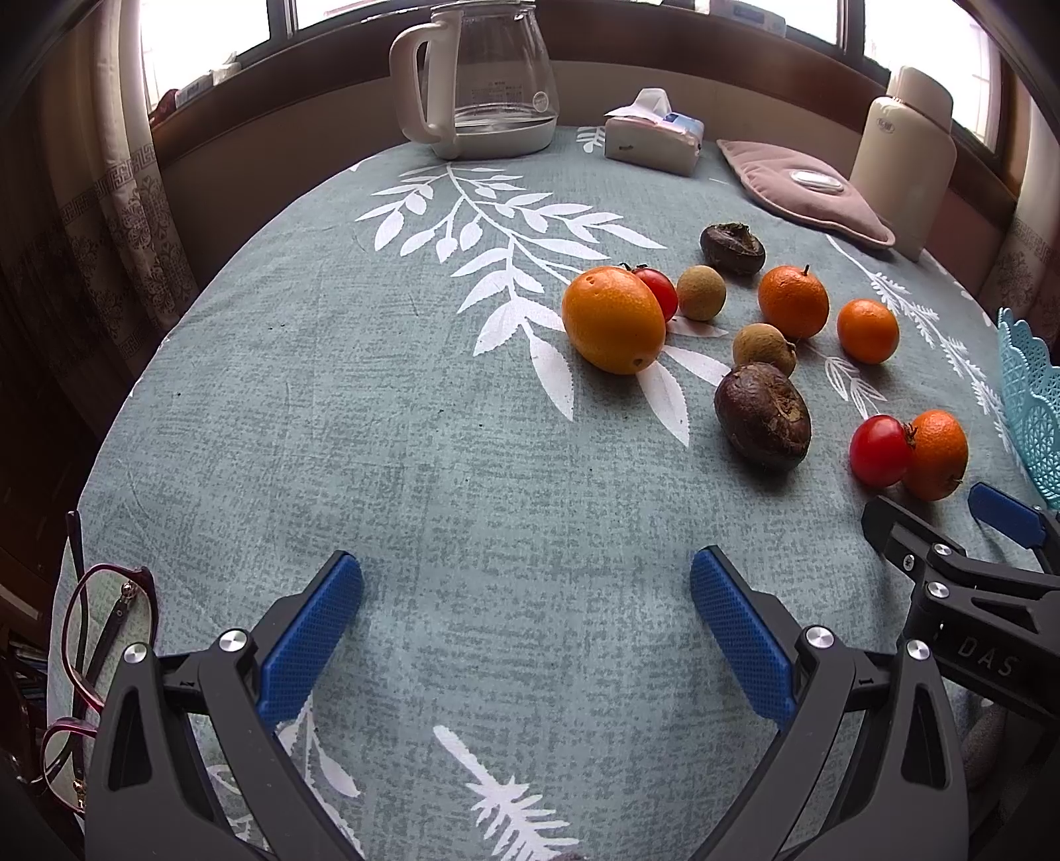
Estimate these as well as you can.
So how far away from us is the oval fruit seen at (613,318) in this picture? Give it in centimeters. Somewhere near 13.9 centimeters.
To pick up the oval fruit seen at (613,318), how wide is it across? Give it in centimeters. About 4.3 centimeters, judging by the image.
